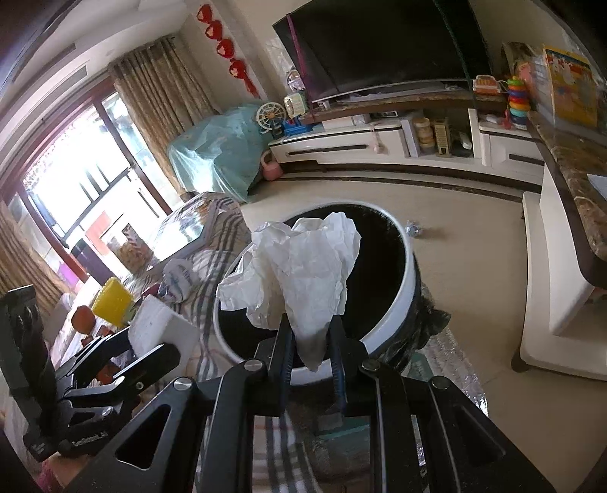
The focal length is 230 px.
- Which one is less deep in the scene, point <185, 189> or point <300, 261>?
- point <300, 261>
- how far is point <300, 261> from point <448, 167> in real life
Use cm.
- 120.7 cm
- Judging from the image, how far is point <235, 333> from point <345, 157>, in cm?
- 141.9 cm
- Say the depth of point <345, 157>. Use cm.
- 139.0 cm
